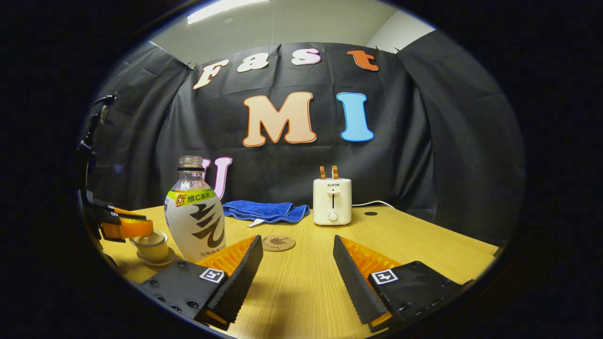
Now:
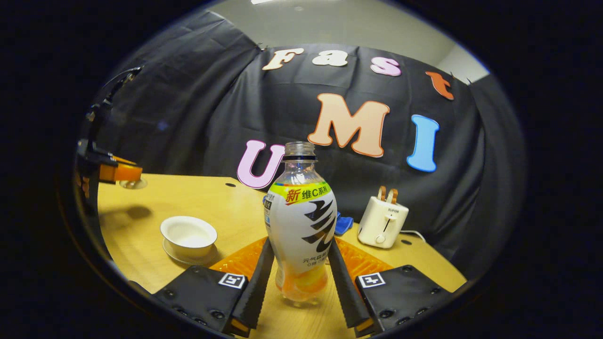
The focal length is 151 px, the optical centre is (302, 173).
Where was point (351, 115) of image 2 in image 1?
[277, 110]
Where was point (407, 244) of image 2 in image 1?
[372, 215]
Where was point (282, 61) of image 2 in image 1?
[210, 76]
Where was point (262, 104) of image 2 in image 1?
[198, 122]
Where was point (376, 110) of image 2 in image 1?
[299, 99]
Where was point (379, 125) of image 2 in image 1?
[306, 111]
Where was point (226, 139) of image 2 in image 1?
[176, 164]
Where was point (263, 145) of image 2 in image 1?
[207, 161]
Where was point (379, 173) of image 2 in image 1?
[319, 155]
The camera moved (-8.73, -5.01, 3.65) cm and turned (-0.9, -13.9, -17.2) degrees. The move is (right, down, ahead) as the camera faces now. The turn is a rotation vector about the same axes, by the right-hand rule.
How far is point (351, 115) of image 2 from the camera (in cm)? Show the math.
Same point in image 1: (277, 110)
Lens distortion: too large to triangulate
Depth ≈ 68.8 cm
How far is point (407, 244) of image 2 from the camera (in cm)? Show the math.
Same point in image 1: (372, 215)
Lens distortion: too large to triangulate
Depth ≈ 44.5 cm
